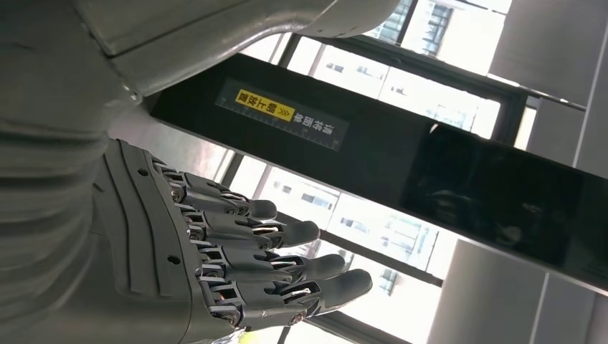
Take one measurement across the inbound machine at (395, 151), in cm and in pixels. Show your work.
Physical size ≈ 13.6 cm
Edge pixels: (376, 202), (410, 112)
Apparent size = √((410 − 376)² + (202 − 112)²) = 96 px
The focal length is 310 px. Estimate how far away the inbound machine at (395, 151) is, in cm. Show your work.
Depth = focal length × physical size ÷ apparent size = 310 × 13.6 ÷ 96 = 43.9 cm
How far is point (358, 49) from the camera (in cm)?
262.4
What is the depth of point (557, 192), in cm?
39.6
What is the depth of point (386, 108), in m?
0.438
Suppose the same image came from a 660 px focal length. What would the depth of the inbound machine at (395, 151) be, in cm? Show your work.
Depth = focal length × physical size ÷ apparent size = 660 × 13.6 ÷ 96 = 93.5 cm
